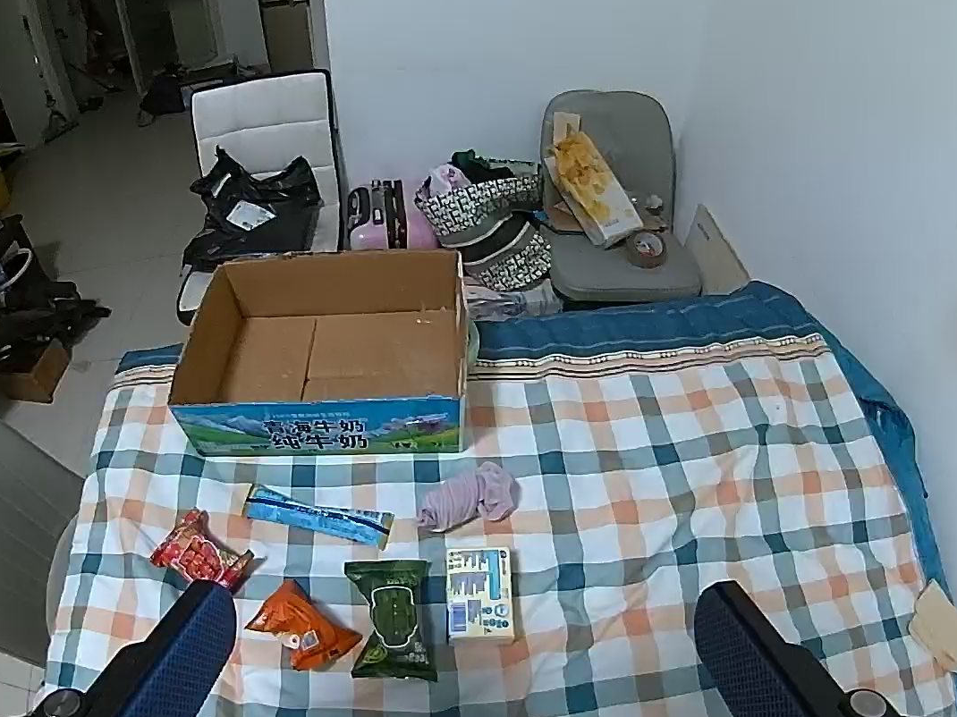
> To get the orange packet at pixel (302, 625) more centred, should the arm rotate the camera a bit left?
yes
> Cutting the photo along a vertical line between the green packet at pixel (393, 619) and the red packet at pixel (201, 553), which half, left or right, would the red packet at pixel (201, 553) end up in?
left
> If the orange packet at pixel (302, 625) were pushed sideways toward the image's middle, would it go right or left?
right
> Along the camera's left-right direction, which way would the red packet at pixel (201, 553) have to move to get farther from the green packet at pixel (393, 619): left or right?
left
